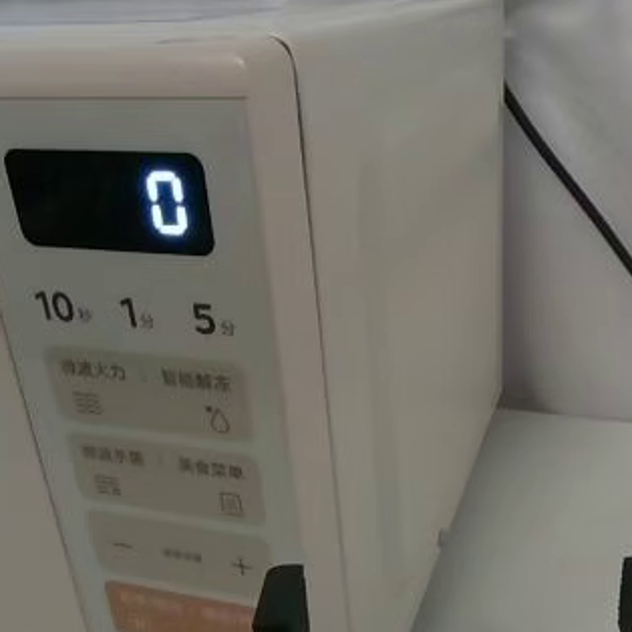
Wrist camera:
1. Jaw opening for the display located at (79,198)? Use a full sentence.
To fit around the display located at (79,198), the fingers should spread 0.9 in.
2. Depth reading at the button located at (160,550)? Use a full sentence.
Judging by eye, the button located at (160,550) is 9.0 in from the camera.
3. What's the straight distance from the display located at (79,198) over to the button located at (160,550)? Use a full sentence.
Taking depth into account, the display located at (79,198) and the button located at (160,550) are 4.1 in apart.
